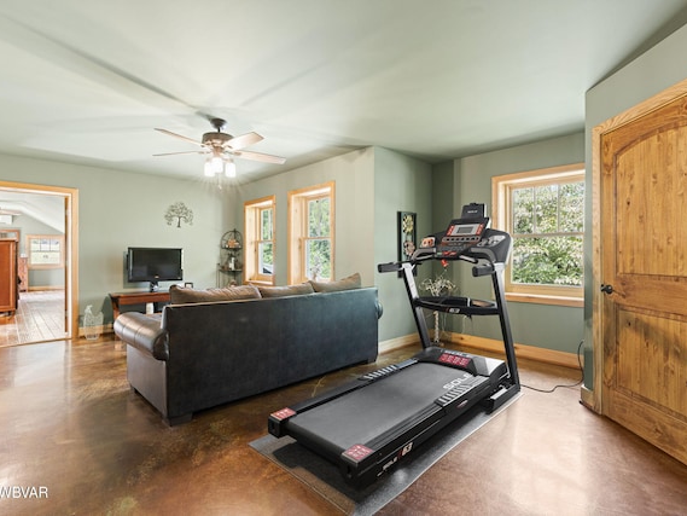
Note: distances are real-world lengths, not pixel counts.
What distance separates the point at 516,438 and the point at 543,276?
8.31 feet

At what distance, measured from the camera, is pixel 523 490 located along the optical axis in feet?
6.33

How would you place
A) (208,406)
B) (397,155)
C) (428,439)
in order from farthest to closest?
(397,155)
(208,406)
(428,439)

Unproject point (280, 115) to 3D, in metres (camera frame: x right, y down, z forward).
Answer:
(-0.61, -1.39, 3.50)

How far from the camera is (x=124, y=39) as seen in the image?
2229mm

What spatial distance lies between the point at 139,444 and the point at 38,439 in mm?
706

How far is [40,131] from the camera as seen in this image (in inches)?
152

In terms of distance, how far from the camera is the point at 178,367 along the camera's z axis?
2576mm

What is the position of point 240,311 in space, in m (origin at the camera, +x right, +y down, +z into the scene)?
(-0.84, 0.43, 2.92)

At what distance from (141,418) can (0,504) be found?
95 centimetres

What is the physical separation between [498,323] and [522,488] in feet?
9.45

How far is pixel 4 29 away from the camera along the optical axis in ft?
6.97

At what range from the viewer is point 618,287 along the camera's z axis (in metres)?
2.69

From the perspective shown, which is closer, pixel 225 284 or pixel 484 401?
pixel 484 401

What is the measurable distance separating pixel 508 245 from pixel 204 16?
2708 mm

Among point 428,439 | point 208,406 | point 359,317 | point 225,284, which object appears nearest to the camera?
point 428,439

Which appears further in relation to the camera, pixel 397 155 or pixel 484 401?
pixel 397 155

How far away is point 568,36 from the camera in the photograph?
7.50 ft

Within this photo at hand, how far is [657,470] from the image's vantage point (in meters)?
2.11

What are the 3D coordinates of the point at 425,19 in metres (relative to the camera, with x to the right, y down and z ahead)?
(0.47, -1.38, 2.10)

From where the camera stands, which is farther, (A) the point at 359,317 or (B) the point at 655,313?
(A) the point at 359,317

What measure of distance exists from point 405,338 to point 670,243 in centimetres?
315

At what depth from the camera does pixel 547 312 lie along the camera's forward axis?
13.9 ft
